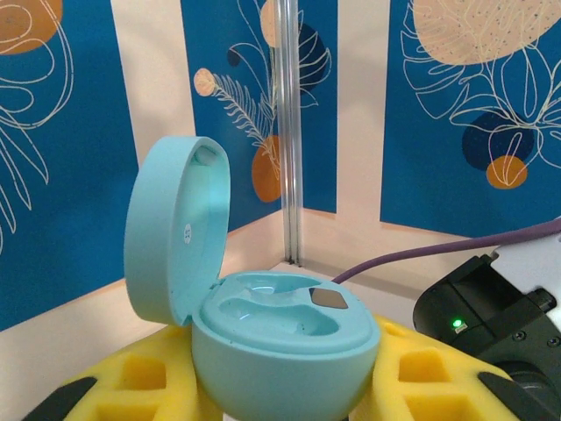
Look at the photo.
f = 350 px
How far away from the viewer does the light blue charging case @ <285, 346> sit? 2.3 in.
Hey, which is nearer the camera, the spot at pixel <294, 269> or the spot at pixel <420, 399>? The spot at pixel <420, 399>.
The spot at pixel <420, 399> is how far from the light blue charging case @ <285, 346>? 0.9 in.
